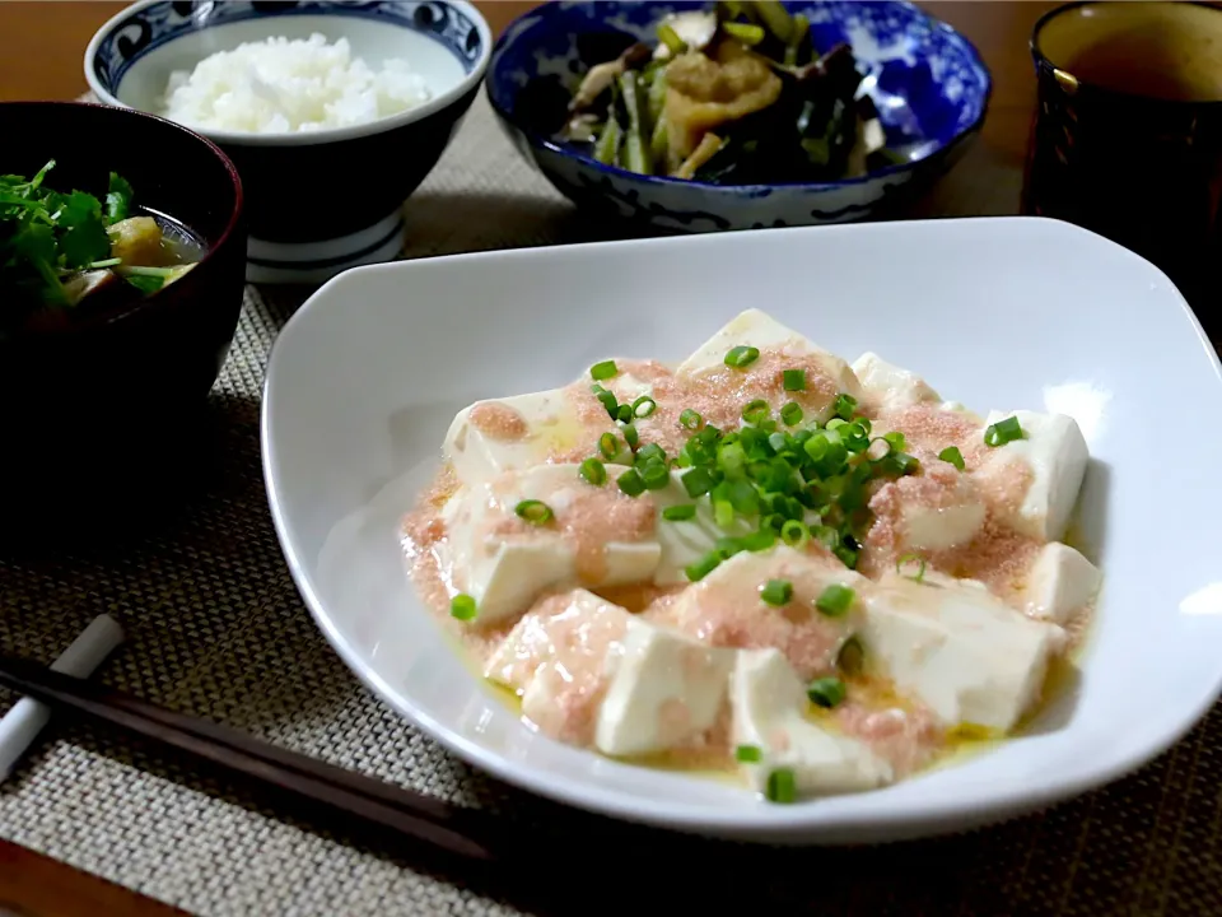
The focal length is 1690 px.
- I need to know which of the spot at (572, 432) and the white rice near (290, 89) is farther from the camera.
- The white rice near (290, 89), by depth.
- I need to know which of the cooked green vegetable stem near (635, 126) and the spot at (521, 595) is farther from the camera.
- The cooked green vegetable stem near (635, 126), by depth.
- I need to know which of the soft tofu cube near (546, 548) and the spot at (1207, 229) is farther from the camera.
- The spot at (1207, 229), by depth.
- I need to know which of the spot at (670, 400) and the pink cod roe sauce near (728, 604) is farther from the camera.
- The spot at (670, 400), by depth.
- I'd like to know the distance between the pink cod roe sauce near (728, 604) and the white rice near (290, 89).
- About 9.0 in apart.
